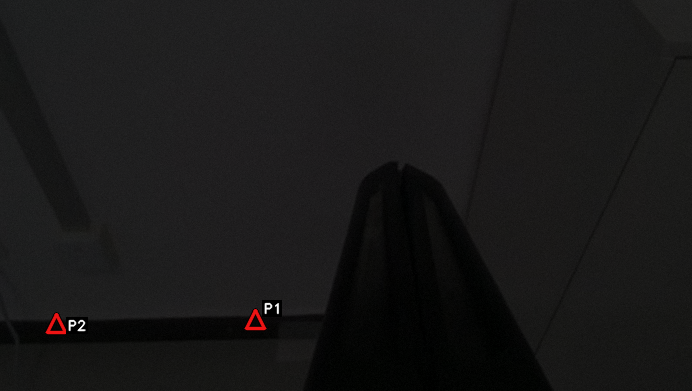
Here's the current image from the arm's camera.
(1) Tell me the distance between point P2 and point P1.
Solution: 15.4 inches
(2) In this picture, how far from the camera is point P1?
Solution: I'd say 44.5 inches.
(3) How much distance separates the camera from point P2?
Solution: The camera is 44.1 inches from point P2.
